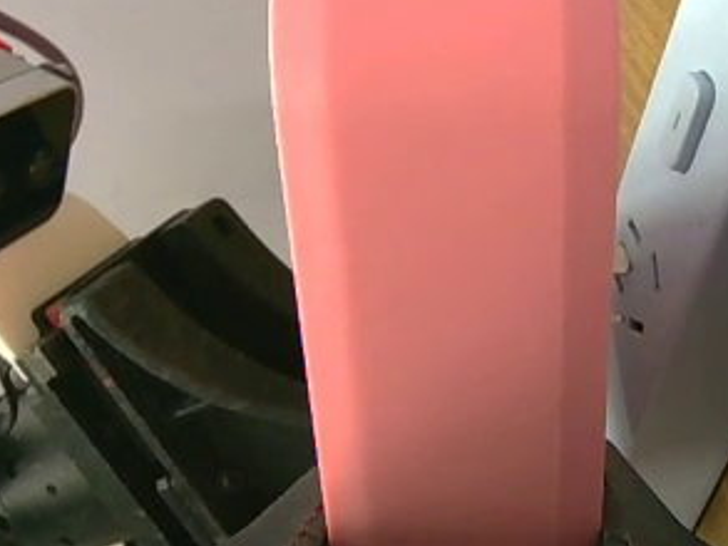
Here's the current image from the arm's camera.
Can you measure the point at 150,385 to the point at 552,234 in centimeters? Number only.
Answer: 18.7
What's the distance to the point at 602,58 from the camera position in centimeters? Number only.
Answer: 8.5
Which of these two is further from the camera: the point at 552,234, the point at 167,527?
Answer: point at 167,527
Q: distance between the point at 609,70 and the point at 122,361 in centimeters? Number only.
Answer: 19.5
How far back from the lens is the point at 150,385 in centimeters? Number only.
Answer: 26.1
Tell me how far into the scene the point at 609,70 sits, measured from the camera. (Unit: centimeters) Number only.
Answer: 8.6
